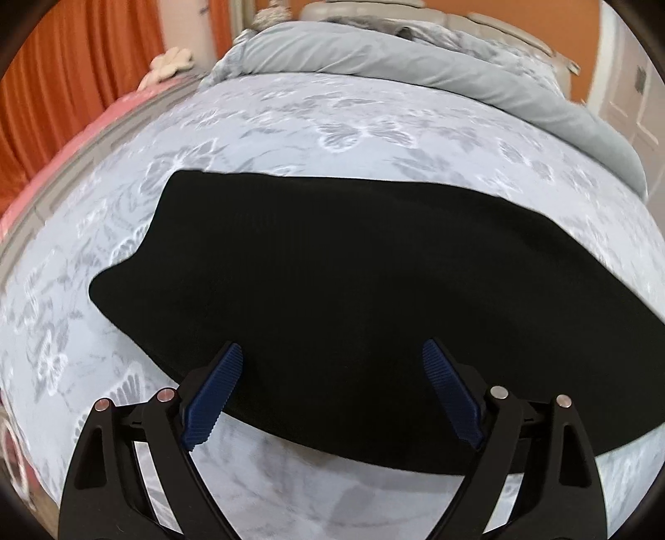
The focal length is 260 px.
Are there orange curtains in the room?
Yes, on the left
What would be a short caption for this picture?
Black cloth spread on a patterned bed
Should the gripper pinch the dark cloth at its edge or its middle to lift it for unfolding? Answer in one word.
Edge
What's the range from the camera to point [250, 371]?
12.9 centimeters from the camera.
